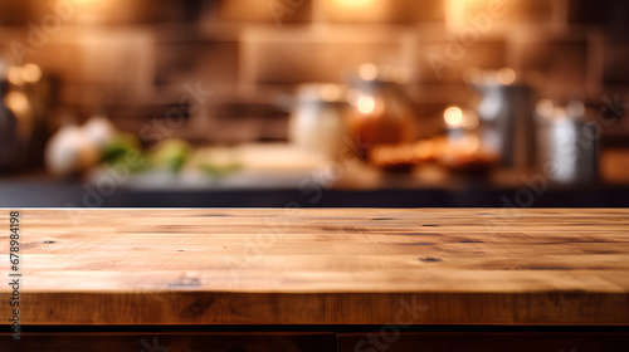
From the viewpoint of this photo, the white round object at (71, 152) is 1.22 m away.
In camera coordinates, the surface at (101, 184) has a depth of 1.17 m.
The surface at (174, 191) and the surface at (183, 113) differ in depth, and the closer of them is the surface at (174, 191).
Measured point to point, the surface at (183, 113) and the surface at (101, 184) are 0.29 m apart.
The 3D distance between the white round object at (71, 152) and the surface at (174, 191) comes to 0.17 m.
